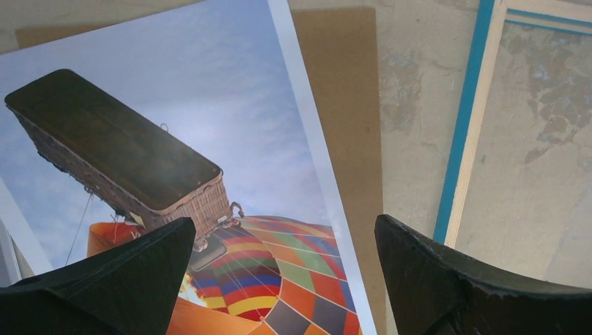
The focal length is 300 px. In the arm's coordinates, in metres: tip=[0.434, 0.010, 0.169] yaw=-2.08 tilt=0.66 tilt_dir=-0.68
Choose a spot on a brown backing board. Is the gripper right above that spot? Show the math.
Brown backing board: pixel (336, 31)
Going straight down, the gripper lands at: (271, 169)
Gap right in the image ≈ 0.060 m
Gap up in the image ≈ 0.128 m
Image right, in the arm's axes = (cos(yaw), sin(yaw)) = (cos(-2.08), sin(-2.08)) = (-0.487, -0.873)
Image up, in the arm's axes = (-sin(yaw), cos(yaw)) = (0.873, -0.487)
Move = gap right · image right + gap up · image up = 0.060 · (-0.487, -0.873) + 0.128 · (0.873, -0.487) = (0.083, -0.115) m
Goal = tip + move = (0.434, 0.010) + (0.083, -0.115) = (0.517, -0.105) m
Length of the move = √(0.083² + (-0.115)²) = 0.142 m
Lined up (within 0.02 m)? 0.142 ≥ 0.02, so no
